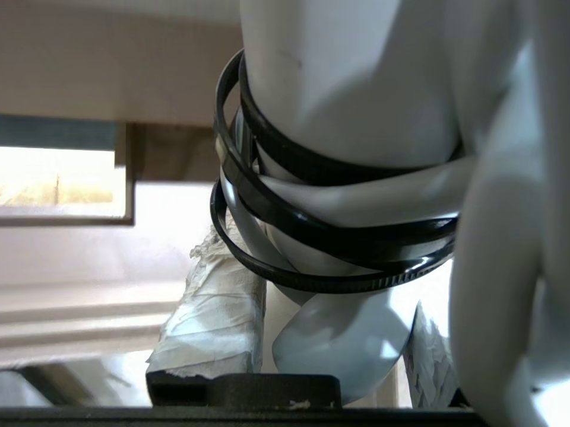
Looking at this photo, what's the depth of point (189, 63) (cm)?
Looks like 31.8 centimetres.
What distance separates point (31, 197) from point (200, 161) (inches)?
About 11.0 inches.
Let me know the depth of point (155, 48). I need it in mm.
Maybe 291 millimetres.
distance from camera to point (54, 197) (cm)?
Estimated at 63.1 centimetres.
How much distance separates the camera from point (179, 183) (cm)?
It's 69.2 centimetres away.
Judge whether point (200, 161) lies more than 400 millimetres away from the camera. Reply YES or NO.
YES
